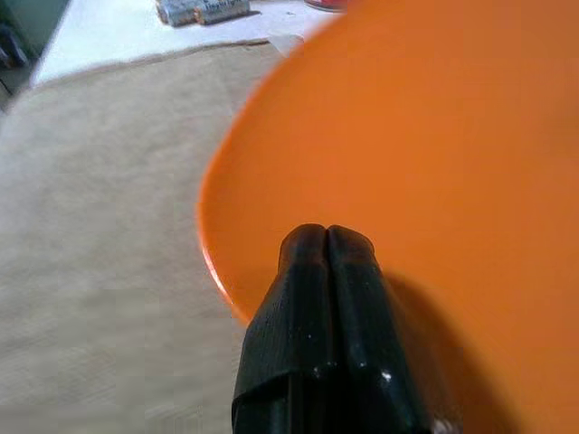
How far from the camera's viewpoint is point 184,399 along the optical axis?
0.091 m

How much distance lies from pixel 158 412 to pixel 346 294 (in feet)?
0.194

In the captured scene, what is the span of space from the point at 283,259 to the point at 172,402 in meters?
0.046

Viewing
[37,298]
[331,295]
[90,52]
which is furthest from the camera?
[90,52]

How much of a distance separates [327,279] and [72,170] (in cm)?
15.0

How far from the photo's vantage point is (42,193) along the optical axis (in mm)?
160

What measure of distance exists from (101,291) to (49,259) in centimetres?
3.0

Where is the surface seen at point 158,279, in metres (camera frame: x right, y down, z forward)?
(-0.043, 0.021, 0.118)

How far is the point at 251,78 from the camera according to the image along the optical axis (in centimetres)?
21.2

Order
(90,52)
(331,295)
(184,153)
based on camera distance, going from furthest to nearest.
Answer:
(90,52) → (184,153) → (331,295)

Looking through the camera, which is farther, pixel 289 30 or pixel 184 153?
pixel 289 30

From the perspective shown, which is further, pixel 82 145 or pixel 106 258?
pixel 82 145

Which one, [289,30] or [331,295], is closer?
[331,295]

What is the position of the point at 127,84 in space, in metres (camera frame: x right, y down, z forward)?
(-0.104, -0.082, 0.229)

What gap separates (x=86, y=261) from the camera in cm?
12.7

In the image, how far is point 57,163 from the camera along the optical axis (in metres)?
0.176

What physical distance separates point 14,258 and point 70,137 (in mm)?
83

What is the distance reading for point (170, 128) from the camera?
0.604 feet

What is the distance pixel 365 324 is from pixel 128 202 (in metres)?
0.120

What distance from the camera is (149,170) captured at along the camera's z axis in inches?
6.32

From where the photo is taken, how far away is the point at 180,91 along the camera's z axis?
0.695 ft

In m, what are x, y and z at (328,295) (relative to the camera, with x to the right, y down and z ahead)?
(0.007, 0.015, 0.069)

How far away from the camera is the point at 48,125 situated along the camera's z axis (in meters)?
0.204
